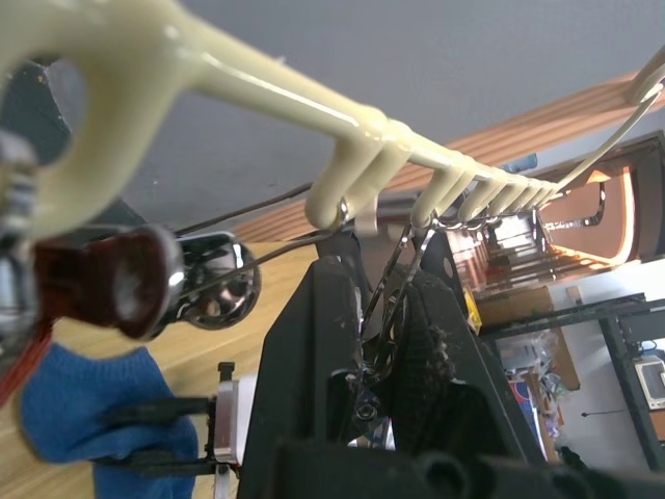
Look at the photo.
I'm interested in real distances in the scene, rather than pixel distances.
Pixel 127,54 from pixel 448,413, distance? roughly 2.9 inches
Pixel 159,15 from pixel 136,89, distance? roughly 0.5 inches
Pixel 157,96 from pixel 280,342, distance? roughly 1.8 inches
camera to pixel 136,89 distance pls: roughly 2.5 inches
